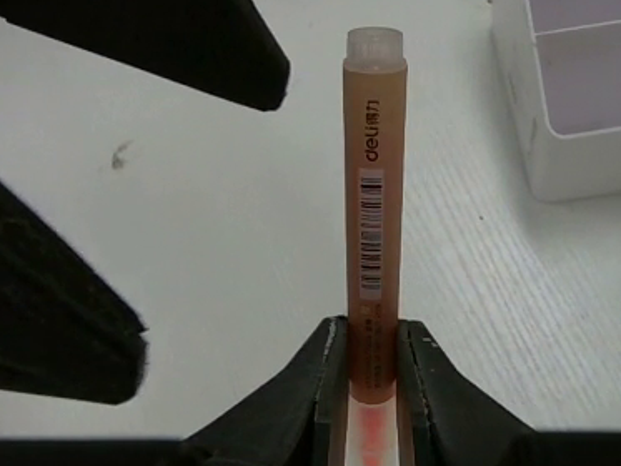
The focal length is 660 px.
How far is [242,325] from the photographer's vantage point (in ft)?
1.210

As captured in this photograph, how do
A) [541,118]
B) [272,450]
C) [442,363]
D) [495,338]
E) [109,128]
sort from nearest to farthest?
1. [272,450]
2. [442,363]
3. [541,118]
4. [495,338]
5. [109,128]

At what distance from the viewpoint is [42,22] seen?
155mm

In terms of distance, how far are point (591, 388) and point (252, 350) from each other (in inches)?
7.05

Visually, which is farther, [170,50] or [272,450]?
[170,50]

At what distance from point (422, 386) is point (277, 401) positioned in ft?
0.072

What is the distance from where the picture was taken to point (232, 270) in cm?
38.5

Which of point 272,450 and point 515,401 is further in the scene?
point 515,401

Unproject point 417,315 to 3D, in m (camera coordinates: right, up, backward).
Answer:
(0.058, -0.045, -0.352)

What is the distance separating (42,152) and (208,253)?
146 millimetres

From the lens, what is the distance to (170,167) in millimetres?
425

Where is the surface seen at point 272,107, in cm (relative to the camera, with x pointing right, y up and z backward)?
(-0.9, 3.0, -15.8)

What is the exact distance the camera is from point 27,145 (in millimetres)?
454

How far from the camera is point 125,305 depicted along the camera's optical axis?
0.087m

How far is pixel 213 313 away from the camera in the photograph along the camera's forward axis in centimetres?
37.5

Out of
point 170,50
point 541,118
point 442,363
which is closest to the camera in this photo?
point 442,363

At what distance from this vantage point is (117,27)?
15.1cm

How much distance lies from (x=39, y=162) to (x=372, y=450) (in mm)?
364

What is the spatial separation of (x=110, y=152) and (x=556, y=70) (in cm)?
28.0

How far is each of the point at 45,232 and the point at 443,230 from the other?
12.18 inches

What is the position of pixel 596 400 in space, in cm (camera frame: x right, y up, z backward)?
(14.3, -8.4, -31.5)

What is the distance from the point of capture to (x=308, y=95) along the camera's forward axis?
0.430 m

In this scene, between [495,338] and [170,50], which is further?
[495,338]
